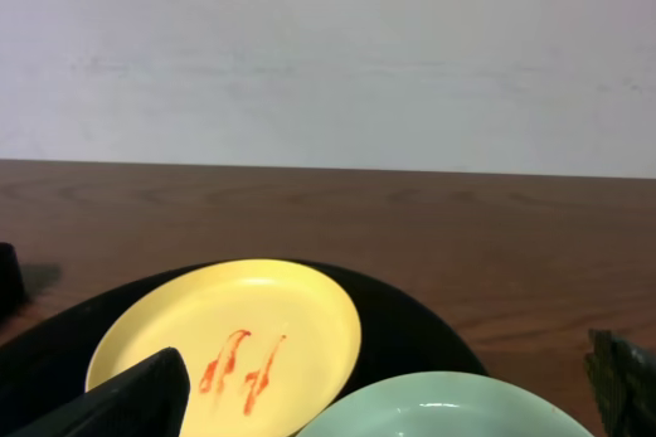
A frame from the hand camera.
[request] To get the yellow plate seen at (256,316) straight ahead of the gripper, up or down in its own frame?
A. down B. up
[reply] A
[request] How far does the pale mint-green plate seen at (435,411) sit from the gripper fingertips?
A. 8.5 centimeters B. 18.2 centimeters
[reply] B
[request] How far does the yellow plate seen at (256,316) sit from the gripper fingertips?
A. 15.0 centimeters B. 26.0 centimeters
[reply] B
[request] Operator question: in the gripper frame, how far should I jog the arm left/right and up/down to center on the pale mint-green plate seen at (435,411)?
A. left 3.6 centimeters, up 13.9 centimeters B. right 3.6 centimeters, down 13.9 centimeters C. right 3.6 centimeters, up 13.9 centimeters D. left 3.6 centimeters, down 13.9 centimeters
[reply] B
